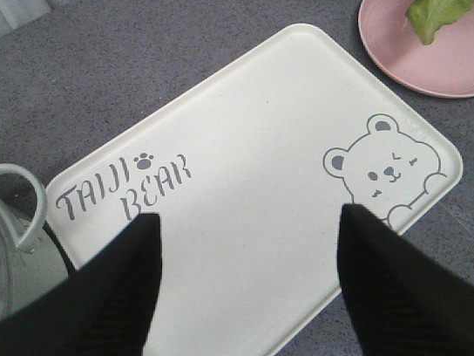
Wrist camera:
Turning the image 90 degrees clockwise, in which half would the bear drawing land, top or bottom?
1) bottom 2) top
Answer: 1)
Gripper shoves the bear drawing sideways, camera view: which way does it go, right or left?
1) right 2) left
Answer: 1)
